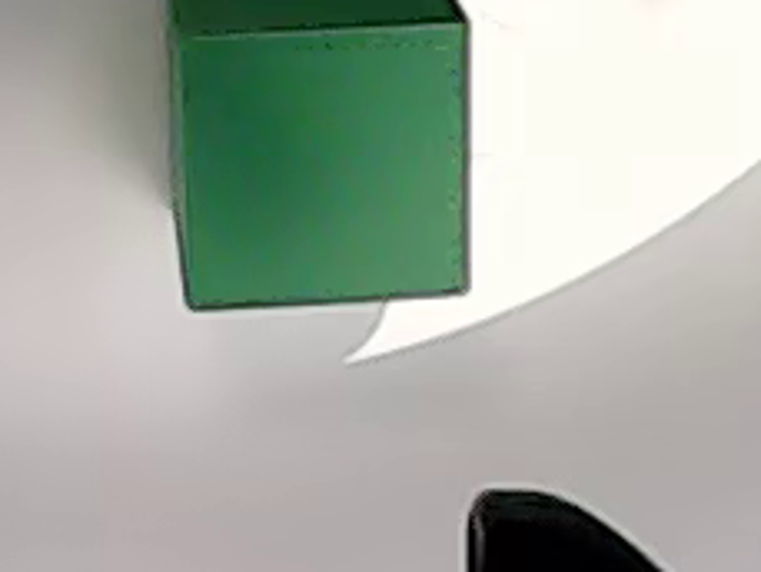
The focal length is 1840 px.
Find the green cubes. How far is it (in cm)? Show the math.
Location: (320, 128)
Opposite edges: (170, 139), (465, 125)
Size in pixels = √((465 − 170)² + (139 − 125)²) = 295 px
True size ≈ 2.2 cm
Depth = focal length × true size ÷ size in pixels = 1840 × 2.2 ÷ 295 = 13.7 cm
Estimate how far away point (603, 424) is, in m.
0.164
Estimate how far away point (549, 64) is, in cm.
15.5
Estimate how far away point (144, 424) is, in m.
0.158
